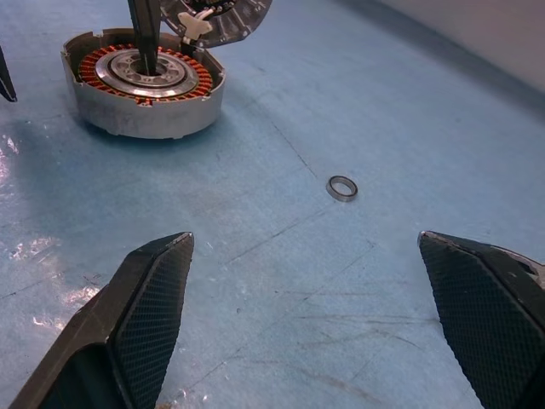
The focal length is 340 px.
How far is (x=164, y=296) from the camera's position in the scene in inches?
3.17

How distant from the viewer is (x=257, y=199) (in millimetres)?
198

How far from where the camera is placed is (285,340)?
0.468 feet

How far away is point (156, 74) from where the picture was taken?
0.703 feet

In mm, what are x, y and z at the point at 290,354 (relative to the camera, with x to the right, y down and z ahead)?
(9, 62, 139)

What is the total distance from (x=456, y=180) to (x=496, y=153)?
0.085 metres

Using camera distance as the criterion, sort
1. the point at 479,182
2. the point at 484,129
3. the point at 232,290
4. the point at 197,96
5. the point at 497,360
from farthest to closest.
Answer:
the point at 484,129 > the point at 479,182 > the point at 197,96 > the point at 232,290 > the point at 497,360

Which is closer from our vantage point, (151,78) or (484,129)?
(151,78)

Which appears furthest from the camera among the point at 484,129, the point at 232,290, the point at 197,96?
the point at 484,129

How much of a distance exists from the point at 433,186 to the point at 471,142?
102 millimetres

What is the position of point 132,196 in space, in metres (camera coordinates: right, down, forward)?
(-0.073, -0.005, 0.179)

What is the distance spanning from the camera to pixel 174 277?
88 millimetres

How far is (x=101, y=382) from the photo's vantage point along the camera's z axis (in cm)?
6.0

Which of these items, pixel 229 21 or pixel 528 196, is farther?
pixel 528 196

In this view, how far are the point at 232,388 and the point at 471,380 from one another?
83mm

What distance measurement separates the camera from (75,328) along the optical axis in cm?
6.2

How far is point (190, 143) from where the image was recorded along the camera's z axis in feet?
0.723

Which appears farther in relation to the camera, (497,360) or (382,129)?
(382,129)

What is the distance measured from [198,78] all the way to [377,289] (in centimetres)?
16.9

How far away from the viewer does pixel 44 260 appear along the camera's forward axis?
14.5 centimetres

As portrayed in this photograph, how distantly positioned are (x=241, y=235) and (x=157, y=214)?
0.045 meters

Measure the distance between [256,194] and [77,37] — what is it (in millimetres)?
152

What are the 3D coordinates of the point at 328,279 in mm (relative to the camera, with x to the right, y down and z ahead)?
(30, 38, 169)
